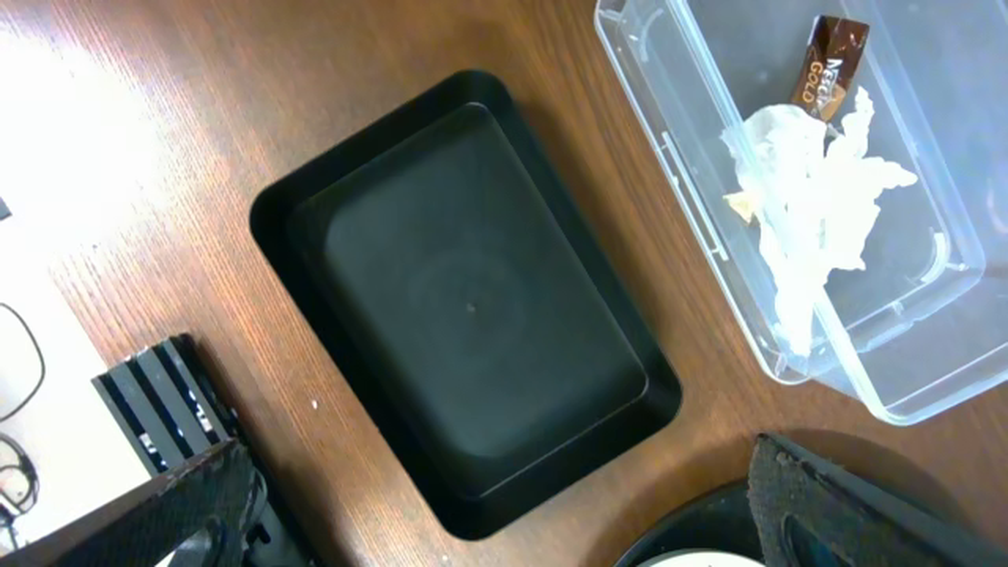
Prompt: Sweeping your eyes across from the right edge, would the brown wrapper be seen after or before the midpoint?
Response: Before

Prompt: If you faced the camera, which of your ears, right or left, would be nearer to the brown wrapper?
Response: Left

